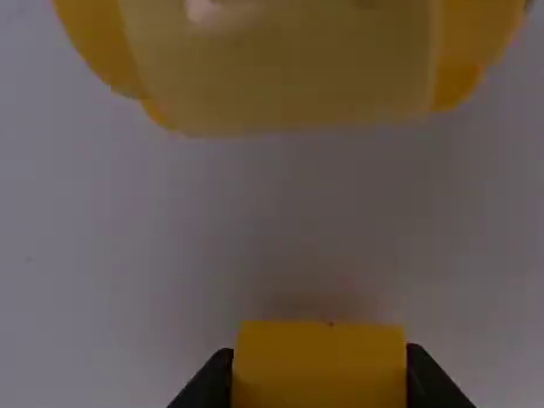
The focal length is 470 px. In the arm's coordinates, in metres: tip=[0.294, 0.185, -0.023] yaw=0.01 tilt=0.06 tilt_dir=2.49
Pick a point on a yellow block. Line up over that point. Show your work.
Yellow block: pixel (319, 403)
Spot straight below the gripper: (323, 373)
Gap right in the picture ≈ 0.000 m
Gap up in the picture ≈ 0.007 m (measured in the arm's xy plane; from this camera angle, the point appears below the landing spot)
Picture right, in the arm's axes = (cos(yaw), sin(yaw)) = (cos(0.01), sin(0.01)) = (1.000, 0.010)
Picture up, in the arm's axes = (-sin(yaw), cos(yaw)) = (-0.010, 1.000)
Move = gap right × picture right + gap up × picture up = 0.000 × (1.000, 0.010) + 0.007 × (-0.010, 1.000) = (0.000, 0.007) m
Goal = tip + move = (0.294, 0.185) + (0.000, 0.007) = (0.294, 0.192) m
Distance to move = √(0.000² + 0.007²) = 0.007 m
Lined up already (within 0.02 m)? 0.007 < 0.02, so yes
